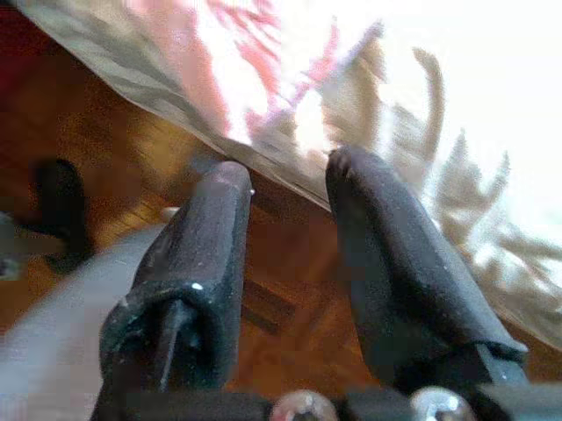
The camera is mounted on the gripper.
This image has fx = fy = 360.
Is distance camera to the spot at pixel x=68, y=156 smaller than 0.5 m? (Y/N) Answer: N
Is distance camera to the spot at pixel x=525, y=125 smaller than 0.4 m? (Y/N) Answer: Y
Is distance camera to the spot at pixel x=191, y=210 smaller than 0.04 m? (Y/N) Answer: N
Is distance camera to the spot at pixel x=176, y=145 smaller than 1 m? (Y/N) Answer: Y
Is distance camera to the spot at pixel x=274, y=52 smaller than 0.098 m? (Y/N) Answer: N
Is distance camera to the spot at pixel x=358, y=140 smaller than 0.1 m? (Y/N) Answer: N
